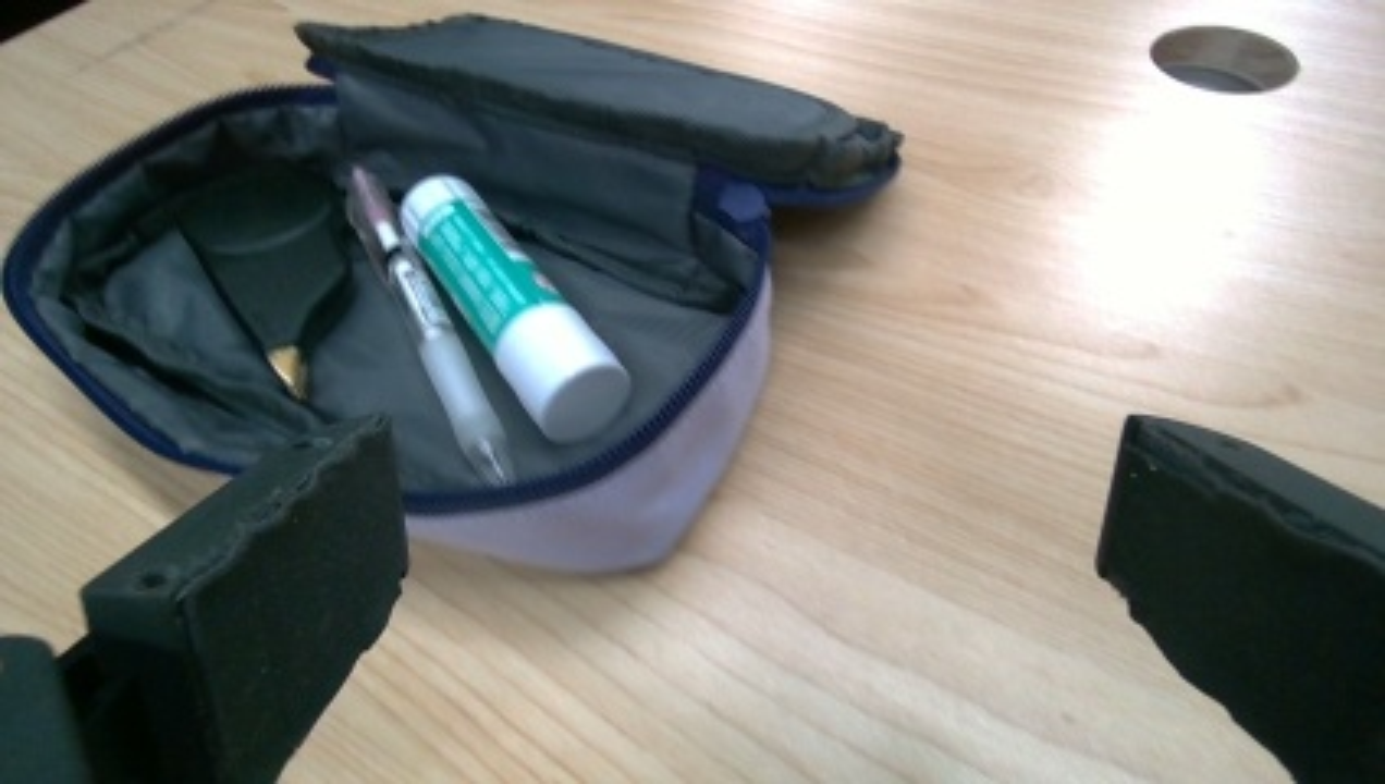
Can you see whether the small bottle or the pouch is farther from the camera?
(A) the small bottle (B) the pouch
B

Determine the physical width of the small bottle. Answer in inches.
0.9 inches

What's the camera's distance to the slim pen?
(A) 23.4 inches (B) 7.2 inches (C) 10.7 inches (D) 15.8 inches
B

